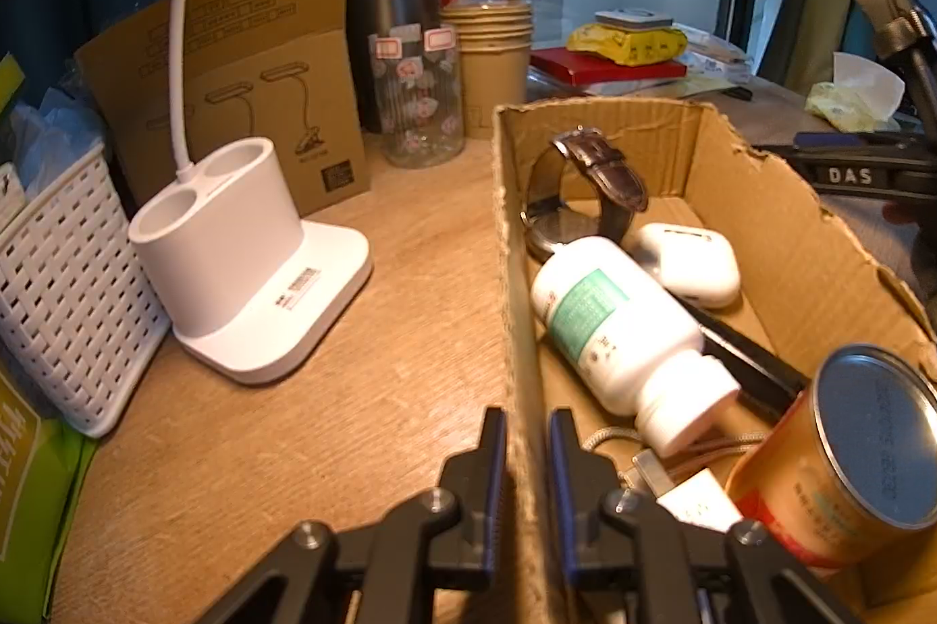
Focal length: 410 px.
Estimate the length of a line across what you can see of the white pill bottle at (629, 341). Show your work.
True size ≈ 4.0 cm
Endpoints: (586, 383), (674, 299)
Size in the image = √((674 - 586)² + (383 - 299)²) = 122 px
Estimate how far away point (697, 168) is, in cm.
22.2
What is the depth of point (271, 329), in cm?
16.2
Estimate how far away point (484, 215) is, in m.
0.241
